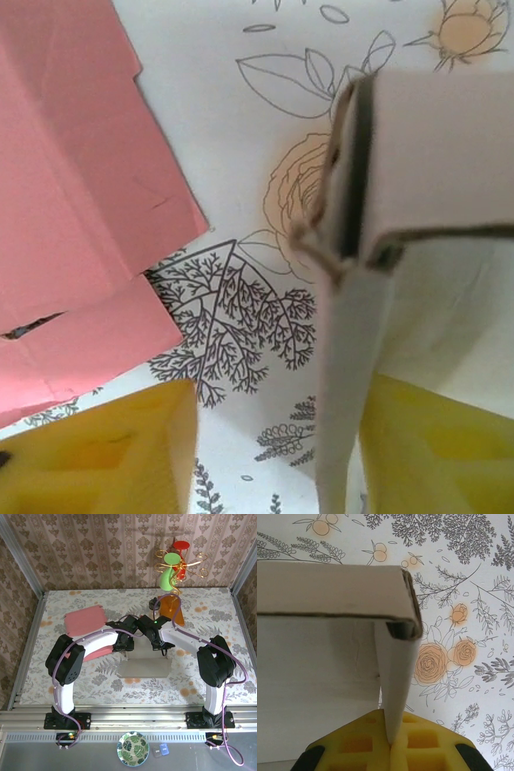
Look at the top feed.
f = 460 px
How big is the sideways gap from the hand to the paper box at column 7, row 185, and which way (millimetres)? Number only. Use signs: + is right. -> -59
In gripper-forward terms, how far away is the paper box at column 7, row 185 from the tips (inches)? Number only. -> 0.9
